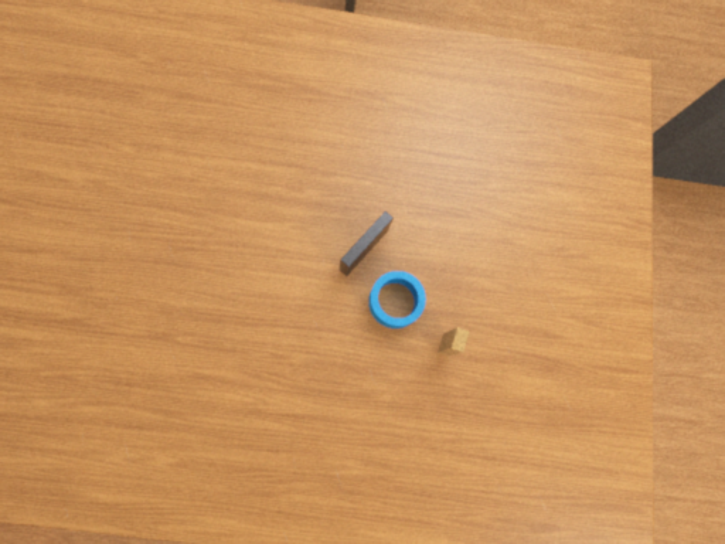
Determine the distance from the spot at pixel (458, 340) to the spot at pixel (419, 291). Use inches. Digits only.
5
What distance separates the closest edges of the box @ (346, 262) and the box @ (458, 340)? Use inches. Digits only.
8
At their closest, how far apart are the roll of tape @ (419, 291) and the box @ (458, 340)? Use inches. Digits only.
2
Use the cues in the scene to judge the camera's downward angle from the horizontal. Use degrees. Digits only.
77
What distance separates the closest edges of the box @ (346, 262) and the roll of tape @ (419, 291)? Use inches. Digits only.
2
